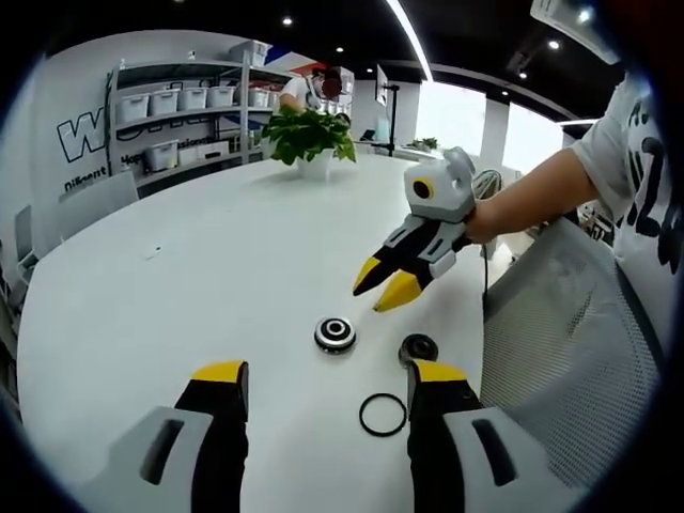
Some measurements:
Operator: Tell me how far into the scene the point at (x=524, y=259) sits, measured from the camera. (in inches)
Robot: 10.4 in
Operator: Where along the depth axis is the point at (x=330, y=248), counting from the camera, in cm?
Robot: 40.8 cm
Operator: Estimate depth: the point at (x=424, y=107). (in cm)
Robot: 419.8 cm
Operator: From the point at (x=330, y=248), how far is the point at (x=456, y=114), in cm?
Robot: 560.5 cm
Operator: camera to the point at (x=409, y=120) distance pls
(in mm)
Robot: 4498 mm
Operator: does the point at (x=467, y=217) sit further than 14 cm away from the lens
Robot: yes
